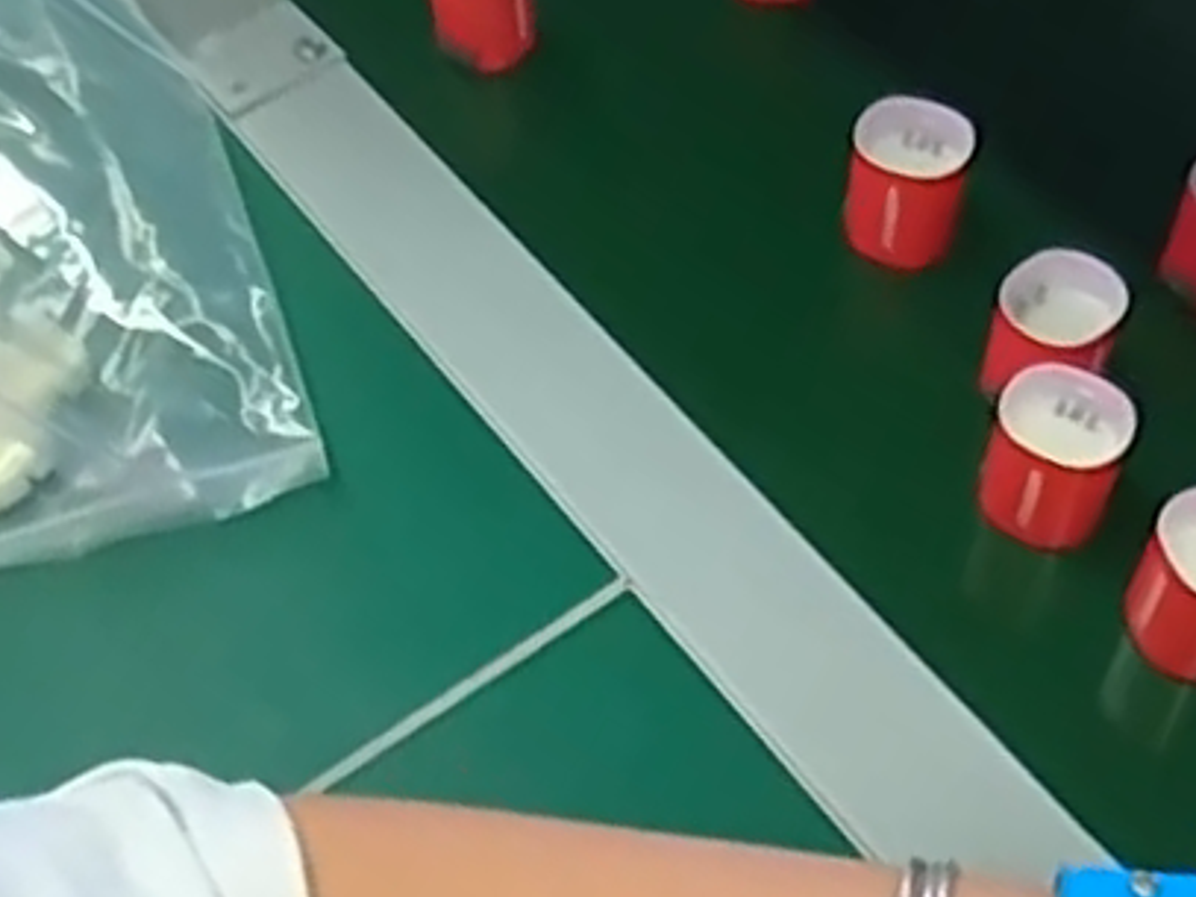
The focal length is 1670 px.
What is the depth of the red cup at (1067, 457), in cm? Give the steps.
Edge pixels: (1088, 371), (1019, 543)
Physical size ~ 4.5 cm
Size in the image = sqrt((1088 - 1019)**2 + (543 - 371)**2) = 185 px
Distance from the camera = focal length * physical size / size in the image = 1670 * 4.5 / 185 = 40.6 cm
